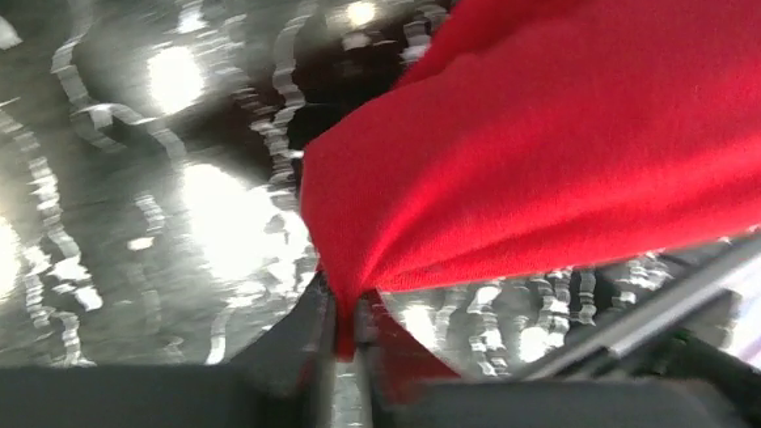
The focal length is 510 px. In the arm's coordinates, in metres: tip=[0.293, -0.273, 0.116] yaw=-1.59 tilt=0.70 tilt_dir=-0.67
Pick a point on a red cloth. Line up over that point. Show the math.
Red cloth: at (579, 121)
Spot straight below the gripper: (241, 193)
Error right in the picture ≈ 0.071 m
Error up in the picture ≈ 0.046 m
Picture right, in the arm's axes = (cos(yaw), sin(yaw)) = (cos(-1.59), sin(-1.59)) = (-0.019, -1.000)
Picture up, in the arm's axes = (-sin(yaw), cos(yaw)) = (1.000, -0.019)
Move = error right · picture right + error up · picture up = 0.071 · (-0.019, -1.000) + 0.046 · (1.000, -0.019) = (0.045, -0.072) m
Target = tip + move = (0.293, -0.273) + (0.045, -0.072) = (0.338, -0.345) m
Length of the move = √(0.045² + (-0.072)²) = 0.085 m
Lined up already (within 0.02 m)? 0.085 ≥ 0.02, so no
